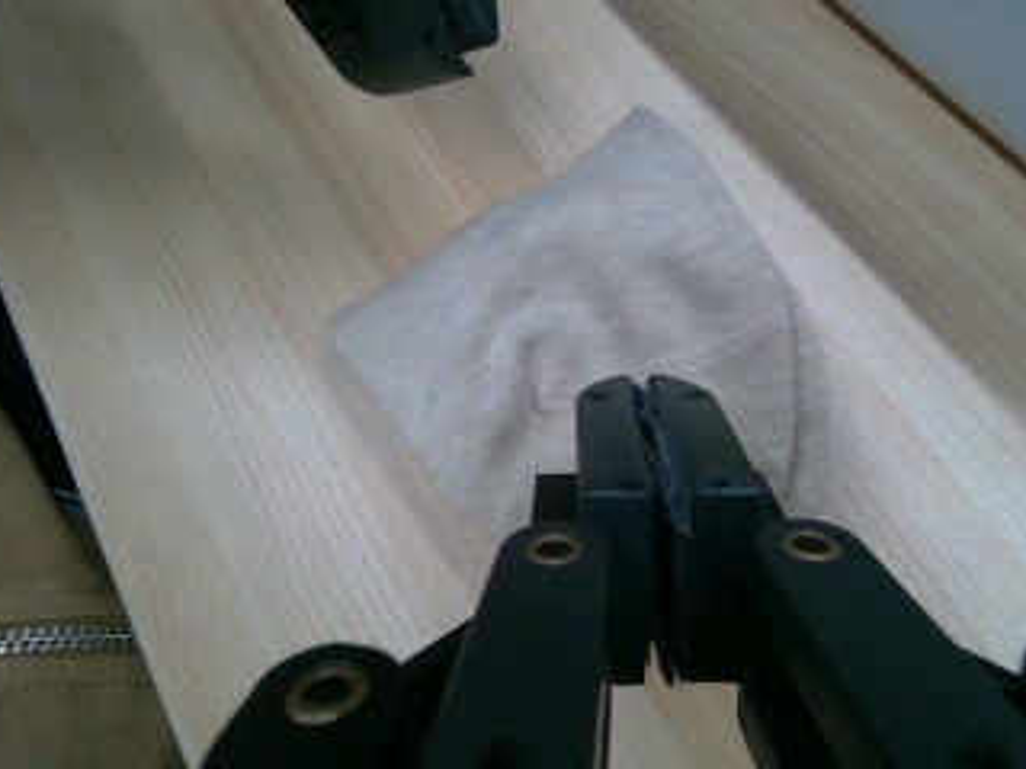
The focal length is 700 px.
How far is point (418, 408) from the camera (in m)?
0.144
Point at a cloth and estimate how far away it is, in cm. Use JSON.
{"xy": [610, 280], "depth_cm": 12.6}
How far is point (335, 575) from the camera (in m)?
0.145
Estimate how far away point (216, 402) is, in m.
0.161
